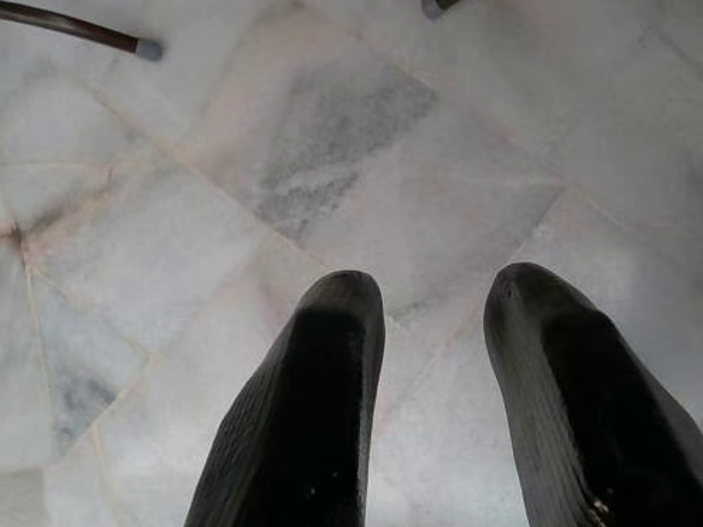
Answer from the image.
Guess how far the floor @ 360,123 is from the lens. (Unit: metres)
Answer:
0.698 m
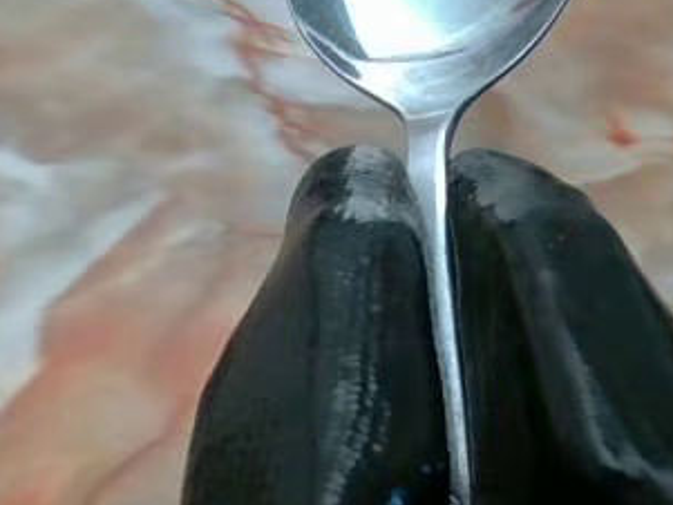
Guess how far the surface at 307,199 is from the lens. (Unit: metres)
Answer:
0.089 m
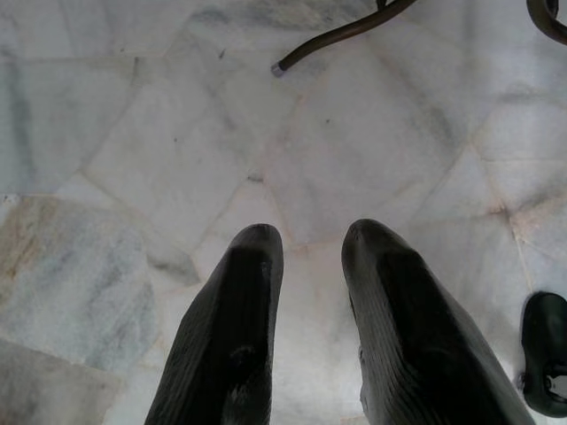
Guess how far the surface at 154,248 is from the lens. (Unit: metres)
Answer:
0.746 m
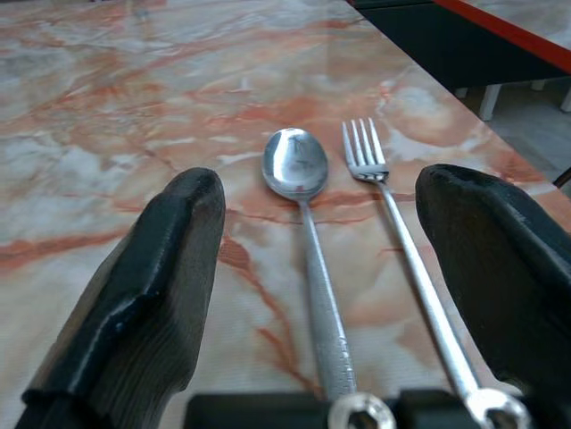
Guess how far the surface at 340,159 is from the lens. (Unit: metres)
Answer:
0.230 m
